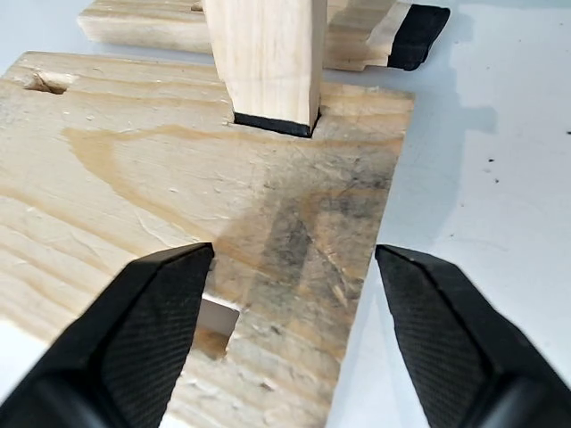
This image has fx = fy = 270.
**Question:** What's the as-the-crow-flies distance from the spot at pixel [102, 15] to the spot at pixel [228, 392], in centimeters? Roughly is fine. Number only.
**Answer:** 25

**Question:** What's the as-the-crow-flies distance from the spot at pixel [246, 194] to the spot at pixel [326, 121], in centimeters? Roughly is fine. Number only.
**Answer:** 5

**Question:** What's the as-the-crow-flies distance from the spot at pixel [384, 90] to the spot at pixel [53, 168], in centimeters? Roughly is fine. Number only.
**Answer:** 16

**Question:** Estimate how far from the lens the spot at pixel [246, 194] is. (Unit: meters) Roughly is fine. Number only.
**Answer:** 0.11

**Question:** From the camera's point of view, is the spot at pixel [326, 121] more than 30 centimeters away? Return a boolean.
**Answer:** False

